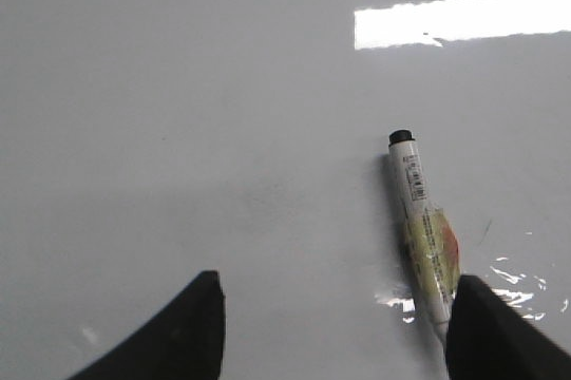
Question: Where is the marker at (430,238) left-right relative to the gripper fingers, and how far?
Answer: 2 in right

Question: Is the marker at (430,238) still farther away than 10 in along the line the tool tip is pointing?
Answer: No

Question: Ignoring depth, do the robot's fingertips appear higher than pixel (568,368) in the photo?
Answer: Yes

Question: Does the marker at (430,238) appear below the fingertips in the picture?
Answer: No

